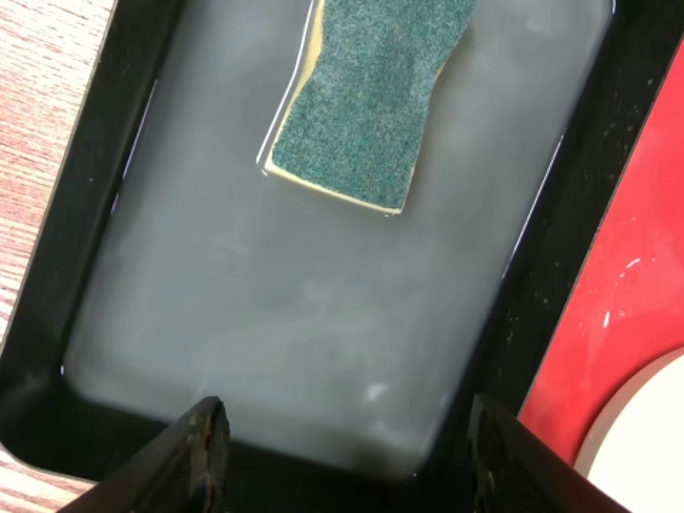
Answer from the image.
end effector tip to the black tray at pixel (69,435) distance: 0.14 m
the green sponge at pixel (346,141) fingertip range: 0.11 m
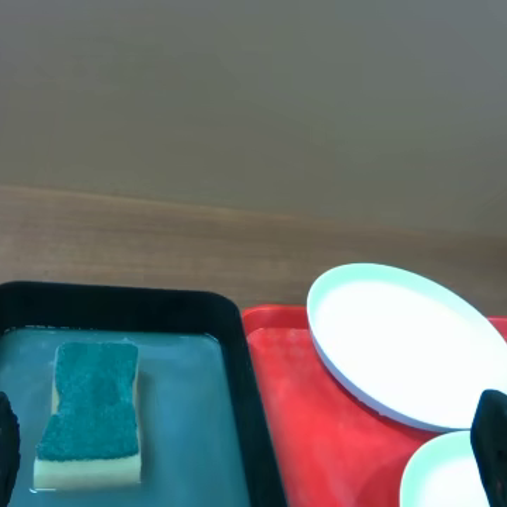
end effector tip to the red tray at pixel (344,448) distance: 0.25 m
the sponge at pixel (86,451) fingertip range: 0.18 m
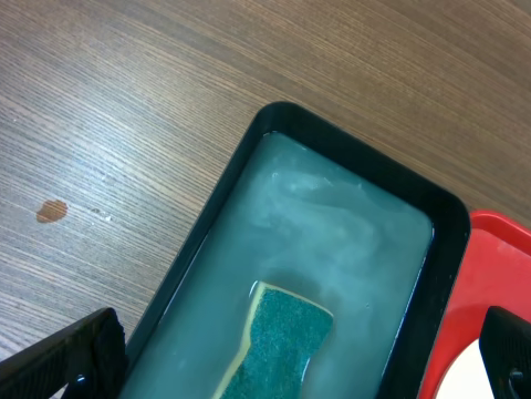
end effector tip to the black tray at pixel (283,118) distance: 0.20 m
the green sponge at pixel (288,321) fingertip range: 0.16 m
